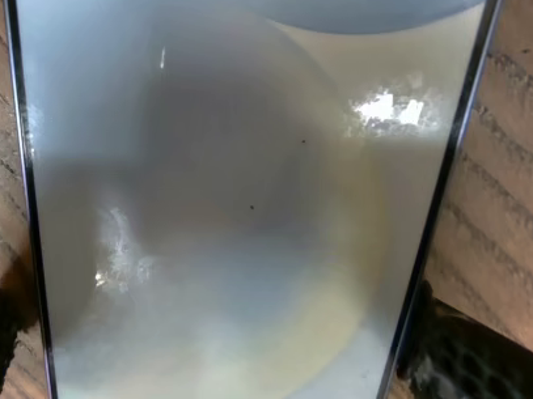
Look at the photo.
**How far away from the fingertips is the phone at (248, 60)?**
About 5.7 centimeters.

